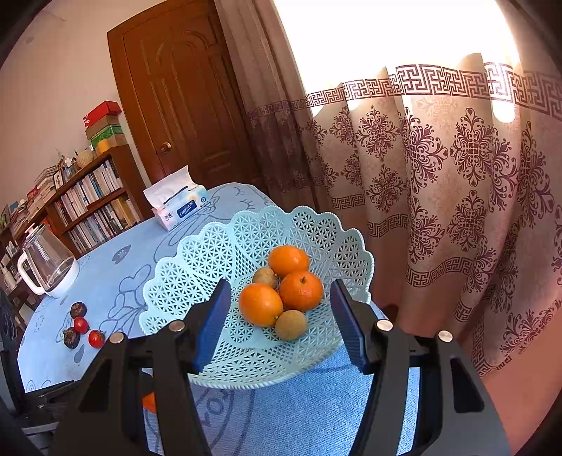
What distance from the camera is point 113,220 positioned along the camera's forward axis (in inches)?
45.64

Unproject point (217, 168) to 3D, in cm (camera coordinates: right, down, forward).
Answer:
(-41.0, -41.0, 137.2)

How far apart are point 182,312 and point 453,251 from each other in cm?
52.3

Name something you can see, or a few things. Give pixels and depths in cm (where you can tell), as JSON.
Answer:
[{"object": "glass kettle", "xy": [48, 261]}, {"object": "basket", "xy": [210, 253], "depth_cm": 26.1}]

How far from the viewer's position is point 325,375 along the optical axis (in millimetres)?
132

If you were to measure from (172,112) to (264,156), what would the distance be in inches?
28.49

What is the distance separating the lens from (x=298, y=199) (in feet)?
3.670

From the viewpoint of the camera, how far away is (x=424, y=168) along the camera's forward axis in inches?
11.17

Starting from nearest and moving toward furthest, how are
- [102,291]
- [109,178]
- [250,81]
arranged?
[102,291] < [250,81] < [109,178]

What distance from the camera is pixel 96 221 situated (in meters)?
1.121

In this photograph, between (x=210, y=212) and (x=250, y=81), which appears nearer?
(x=210, y=212)

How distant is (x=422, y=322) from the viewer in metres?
0.458

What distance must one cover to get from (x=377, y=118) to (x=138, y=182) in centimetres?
139.2

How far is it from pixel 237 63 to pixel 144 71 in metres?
0.712

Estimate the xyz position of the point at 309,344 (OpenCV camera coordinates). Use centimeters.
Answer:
(2.4, 8.9, 15.0)

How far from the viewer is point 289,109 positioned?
902 millimetres

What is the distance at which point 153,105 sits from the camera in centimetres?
106.8

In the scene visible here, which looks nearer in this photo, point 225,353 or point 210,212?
point 225,353
